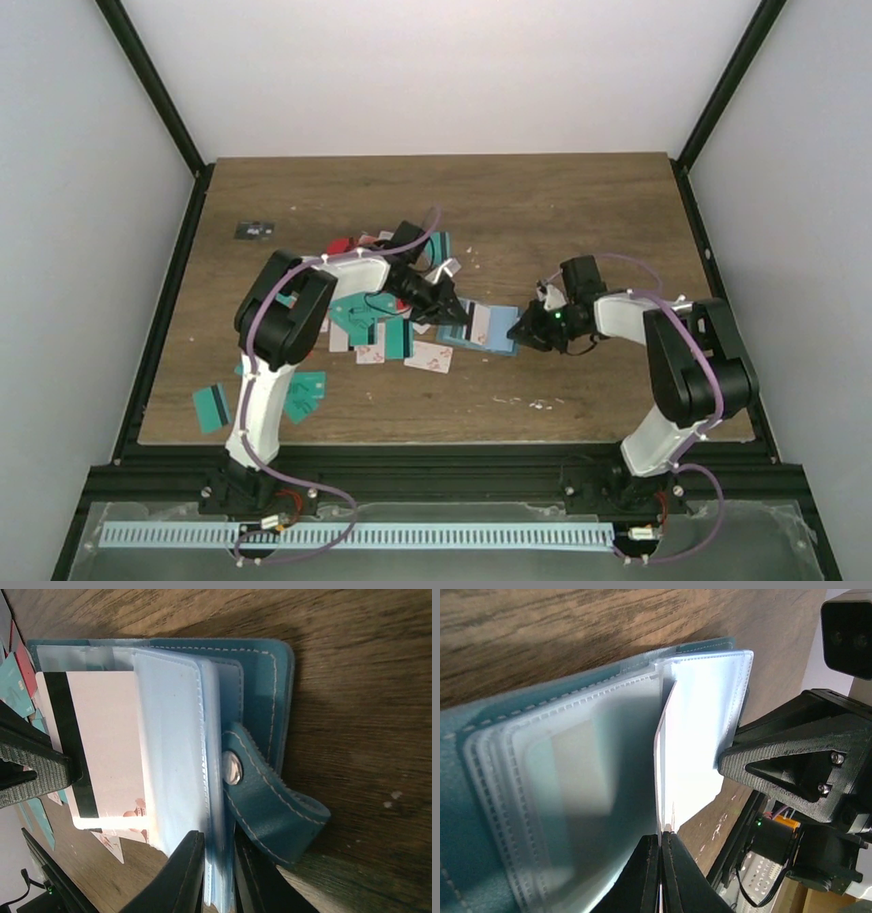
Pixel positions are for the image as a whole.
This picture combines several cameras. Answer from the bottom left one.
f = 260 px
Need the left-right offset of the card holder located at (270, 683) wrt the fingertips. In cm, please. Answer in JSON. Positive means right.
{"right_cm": 1.3}
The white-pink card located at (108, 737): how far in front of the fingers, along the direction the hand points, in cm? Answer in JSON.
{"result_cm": 3.8}
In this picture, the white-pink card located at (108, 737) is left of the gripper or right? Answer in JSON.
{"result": "left"}
